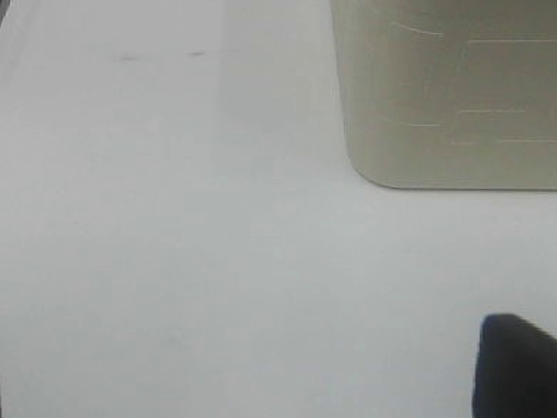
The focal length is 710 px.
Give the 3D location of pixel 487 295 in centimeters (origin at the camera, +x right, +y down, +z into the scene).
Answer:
(11.7, 4.8, 41.5)

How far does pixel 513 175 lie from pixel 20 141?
31.6cm

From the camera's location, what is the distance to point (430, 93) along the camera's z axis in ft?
1.272

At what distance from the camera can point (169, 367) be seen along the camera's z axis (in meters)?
0.379

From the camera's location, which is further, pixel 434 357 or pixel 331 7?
pixel 331 7

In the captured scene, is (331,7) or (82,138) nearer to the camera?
(82,138)

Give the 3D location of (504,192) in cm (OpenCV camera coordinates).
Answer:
(14.0, -1.1, 46.0)

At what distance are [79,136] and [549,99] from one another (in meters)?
0.290

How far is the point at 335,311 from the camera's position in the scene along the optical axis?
1.326 ft

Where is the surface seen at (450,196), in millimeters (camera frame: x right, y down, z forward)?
(107, -8, 457)

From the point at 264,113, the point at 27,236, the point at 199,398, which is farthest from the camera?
the point at 264,113

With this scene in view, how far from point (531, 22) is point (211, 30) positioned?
26.6 centimetres

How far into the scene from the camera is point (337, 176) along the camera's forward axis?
1.519 feet

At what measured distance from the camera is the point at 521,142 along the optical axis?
0.420m

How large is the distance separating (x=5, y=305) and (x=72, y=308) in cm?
3.8

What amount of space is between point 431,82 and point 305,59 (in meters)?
0.167

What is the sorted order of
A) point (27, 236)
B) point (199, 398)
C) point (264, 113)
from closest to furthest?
point (199, 398) → point (27, 236) → point (264, 113)

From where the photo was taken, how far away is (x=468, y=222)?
44.5cm

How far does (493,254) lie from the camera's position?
432mm

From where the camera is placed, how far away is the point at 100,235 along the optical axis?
1.404 ft

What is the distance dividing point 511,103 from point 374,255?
0.371 feet

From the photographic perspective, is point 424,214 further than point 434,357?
Yes

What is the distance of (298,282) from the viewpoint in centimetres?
41.4
